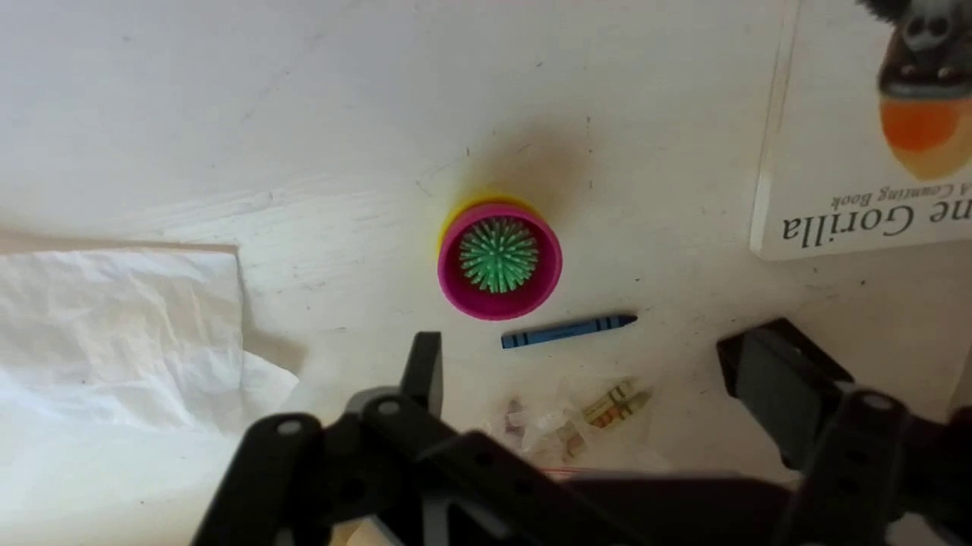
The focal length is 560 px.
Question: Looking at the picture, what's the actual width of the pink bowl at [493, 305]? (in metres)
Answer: 0.058 metres

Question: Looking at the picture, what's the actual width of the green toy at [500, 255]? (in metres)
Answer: 0.038 metres

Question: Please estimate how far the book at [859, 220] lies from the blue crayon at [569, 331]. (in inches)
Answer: 7.0 inches

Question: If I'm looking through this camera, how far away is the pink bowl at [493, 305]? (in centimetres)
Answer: 27.7 centimetres

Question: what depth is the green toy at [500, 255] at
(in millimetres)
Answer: 268 millimetres

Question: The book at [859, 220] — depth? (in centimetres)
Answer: 31.9 centimetres

